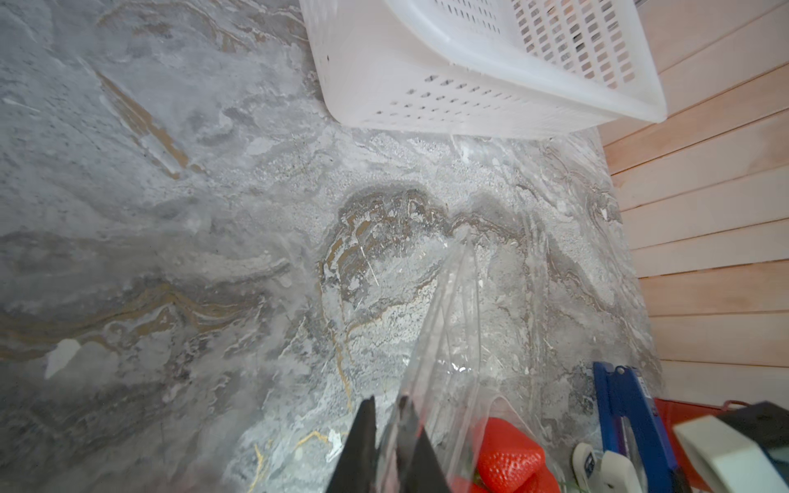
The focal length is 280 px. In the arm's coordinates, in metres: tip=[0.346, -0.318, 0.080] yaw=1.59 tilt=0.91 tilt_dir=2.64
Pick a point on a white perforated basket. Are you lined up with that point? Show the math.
White perforated basket: pixel (524, 69)
Spot straight below the gripper: (322, 383)
Gap right in the image ≈ 0.051 m
Gap up in the image ≈ 0.133 m
Image right, in the arm's axes = (cos(yaw), sin(yaw)) = (cos(1.59), sin(1.59)) = (-0.019, 1.000)
Image up, in the arm's axes = (-sin(yaw), cos(yaw)) = (-1.000, -0.019)
Move = gap right × image right + gap up × image up = 0.051 × (-0.019, 1.000) + 0.133 × (-1.000, -0.019) = (-0.134, 0.048) m
New position = tip + move = (0.346, -0.318) + (-0.134, 0.048) = (0.212, -0.270) m
Length of the move = √((-0.134)² + 0.048²) = 0.142 m
Lined up (within 0.02 m)? 0.142 ≥ 0.02, so no
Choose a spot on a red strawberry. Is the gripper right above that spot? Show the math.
Red strawberry: pixel (511, 454)
Spot straight below the gripper: (322, 383)
Gap right in the image ≈ 0.106 m
Gap up in the image ≈ -0.041 m
Image right, in the arm's axes = (cos(yaw), sin(yaw)) = (cos(1.59), sin(1.59)) = (-0.019, 1.000)
Image up, in the arm's axes = (-sin(yaw), cos(yaw)) = (-1.000, -0.019)
Move = gap right × image right + gap up × image up = 0.106 × (-0.019, 1.000) + (-0.041) × (-1.000, -0.019) = (0.039, 0.107) m
New position = tip + move = (0.346, -0.318) + (0.039, 0.107) = (0.385, -0.211) m
Length of the move = √(0.039² + 0.107²) = 0.114 m
Lined up (within 0.02 m)? 0.114 ≥ 0.02, so no
